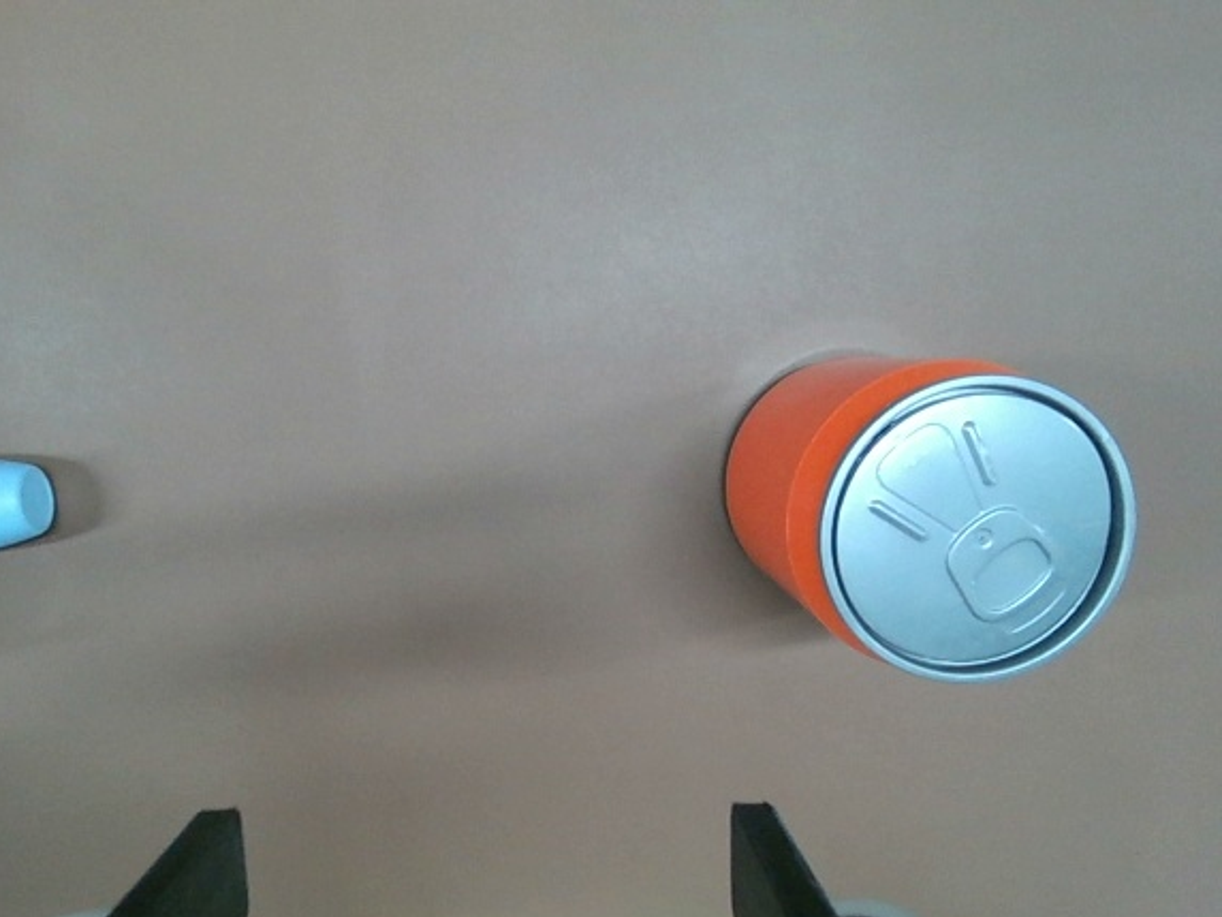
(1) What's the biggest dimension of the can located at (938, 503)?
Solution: 249 mm.
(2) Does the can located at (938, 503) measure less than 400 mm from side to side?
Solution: Yes.
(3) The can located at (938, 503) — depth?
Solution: 431 mm.
